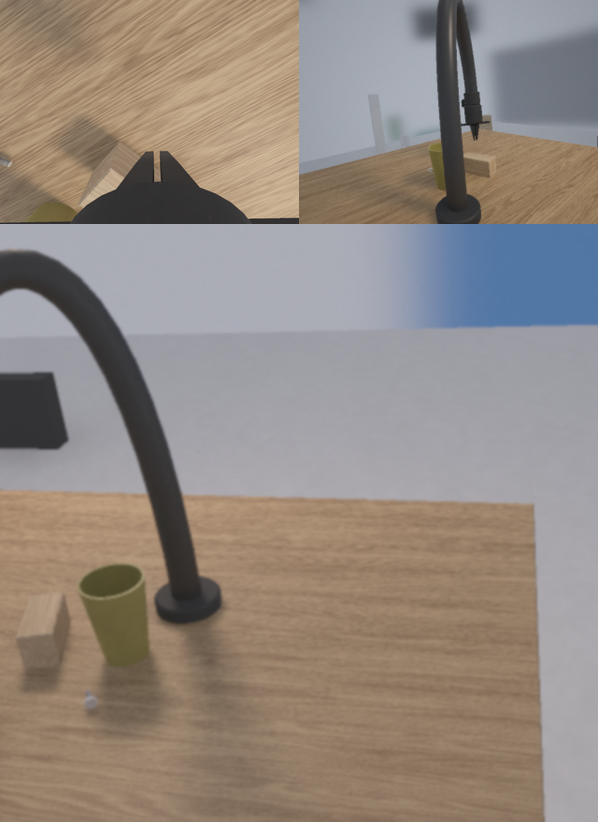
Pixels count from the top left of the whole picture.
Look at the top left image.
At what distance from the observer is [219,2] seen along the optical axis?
171 millimetres

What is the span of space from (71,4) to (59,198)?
7.51 inches

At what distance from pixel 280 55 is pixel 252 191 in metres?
0.137

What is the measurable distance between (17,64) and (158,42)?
12.4cm

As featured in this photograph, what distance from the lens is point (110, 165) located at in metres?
0.169

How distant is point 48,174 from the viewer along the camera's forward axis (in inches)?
8.76

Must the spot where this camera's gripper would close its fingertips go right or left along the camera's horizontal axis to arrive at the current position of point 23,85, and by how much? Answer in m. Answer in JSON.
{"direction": "left", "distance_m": 0.117}

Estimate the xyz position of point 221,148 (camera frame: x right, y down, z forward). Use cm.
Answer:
(7.0, 3.5, 21.0)

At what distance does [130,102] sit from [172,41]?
0.213 feet

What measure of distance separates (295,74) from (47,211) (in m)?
0.266

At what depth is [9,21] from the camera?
0.178 metres

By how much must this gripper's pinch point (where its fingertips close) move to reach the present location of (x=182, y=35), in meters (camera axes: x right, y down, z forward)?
(0.023, -0.089, 0.052)

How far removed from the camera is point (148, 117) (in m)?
0.202

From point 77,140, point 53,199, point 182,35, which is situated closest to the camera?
point 182,35

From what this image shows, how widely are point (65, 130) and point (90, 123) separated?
0.084 feet

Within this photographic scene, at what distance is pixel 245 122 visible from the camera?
0.660 feet

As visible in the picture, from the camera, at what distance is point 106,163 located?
189 millimetres

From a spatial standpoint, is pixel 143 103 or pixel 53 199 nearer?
pixel 143 103

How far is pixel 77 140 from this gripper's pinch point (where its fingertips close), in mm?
112

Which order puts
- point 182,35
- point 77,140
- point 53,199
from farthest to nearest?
point 53,199, point 77,140, point 182,35

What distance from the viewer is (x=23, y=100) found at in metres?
0.199

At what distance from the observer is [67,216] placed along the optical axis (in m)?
0.221

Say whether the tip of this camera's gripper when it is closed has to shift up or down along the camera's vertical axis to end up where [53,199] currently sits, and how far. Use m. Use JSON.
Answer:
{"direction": "down", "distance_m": 0.069}

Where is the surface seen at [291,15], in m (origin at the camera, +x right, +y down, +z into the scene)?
(0.113, -0.077, 0.173)

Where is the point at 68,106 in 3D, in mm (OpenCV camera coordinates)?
(-75, -5, 200)
